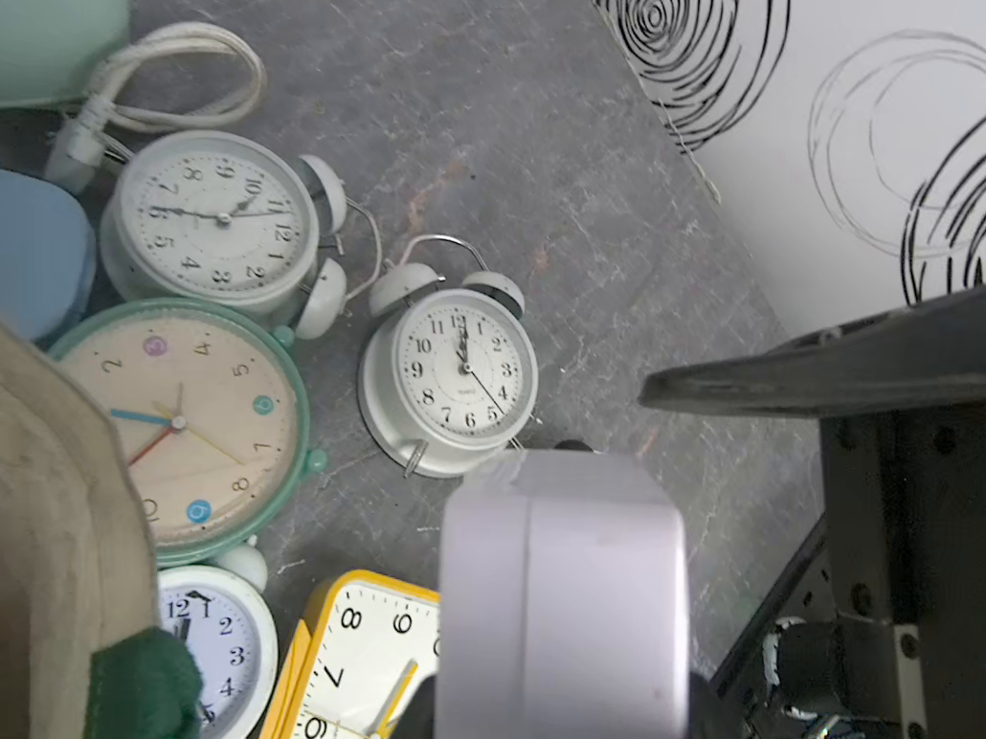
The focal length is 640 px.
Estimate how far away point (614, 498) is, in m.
0.08
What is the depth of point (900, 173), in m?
0.63
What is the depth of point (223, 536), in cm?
30.7
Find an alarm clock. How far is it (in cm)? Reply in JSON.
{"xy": [556, 677], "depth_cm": 7.7}
